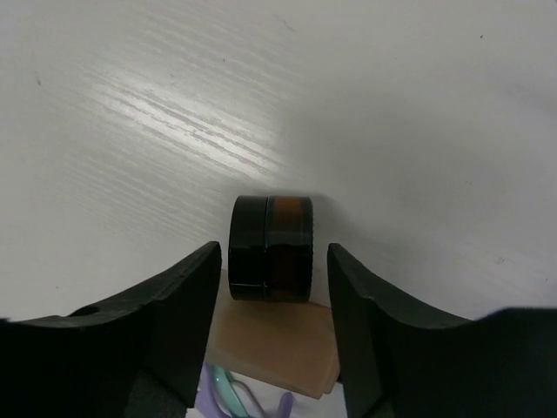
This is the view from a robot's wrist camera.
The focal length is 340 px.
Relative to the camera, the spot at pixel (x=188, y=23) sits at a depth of 152 mm.
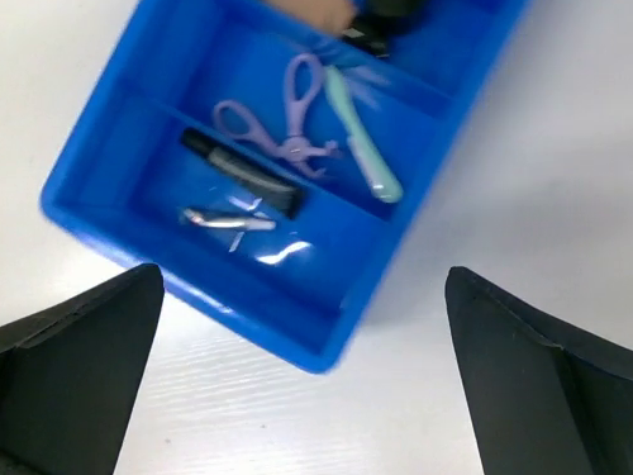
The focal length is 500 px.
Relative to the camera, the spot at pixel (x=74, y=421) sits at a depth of 101 mm.
